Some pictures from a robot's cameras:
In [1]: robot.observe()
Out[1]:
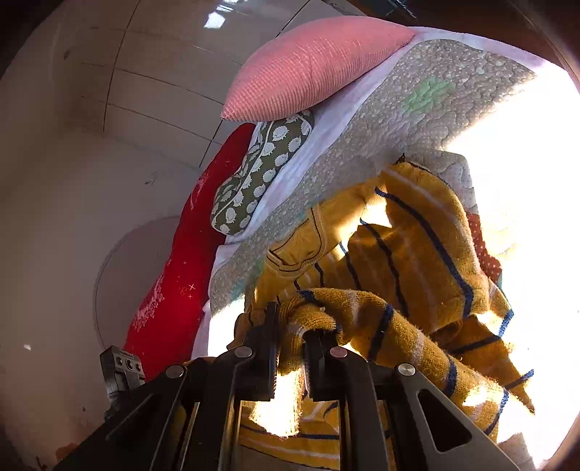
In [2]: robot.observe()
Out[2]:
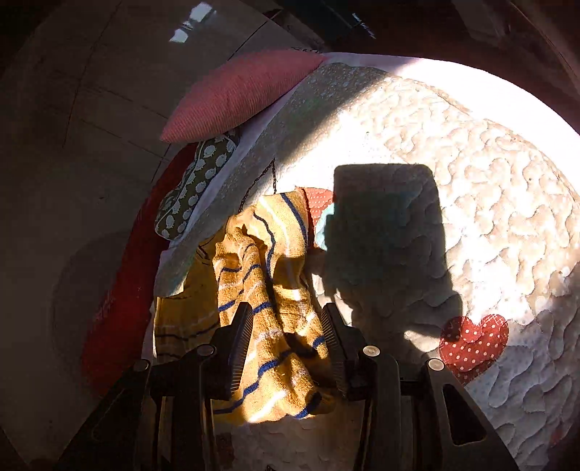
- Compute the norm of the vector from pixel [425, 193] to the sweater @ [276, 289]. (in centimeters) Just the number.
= 13.5
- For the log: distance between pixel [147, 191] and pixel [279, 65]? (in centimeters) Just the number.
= 233.8
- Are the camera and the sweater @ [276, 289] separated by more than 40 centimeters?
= No
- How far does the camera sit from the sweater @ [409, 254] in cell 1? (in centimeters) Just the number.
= 14.8
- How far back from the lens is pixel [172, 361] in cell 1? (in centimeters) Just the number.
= 69.3
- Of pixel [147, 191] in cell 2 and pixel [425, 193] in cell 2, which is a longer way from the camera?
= pixel [147, 191] in cell 2
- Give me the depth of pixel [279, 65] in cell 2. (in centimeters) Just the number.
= 38.7
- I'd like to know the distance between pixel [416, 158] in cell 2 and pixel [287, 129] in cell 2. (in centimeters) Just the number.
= 25.6
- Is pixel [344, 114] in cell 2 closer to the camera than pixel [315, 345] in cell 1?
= No
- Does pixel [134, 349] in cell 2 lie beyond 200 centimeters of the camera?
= No
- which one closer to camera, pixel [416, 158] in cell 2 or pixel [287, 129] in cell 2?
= pixel [416, 158] in cell 2
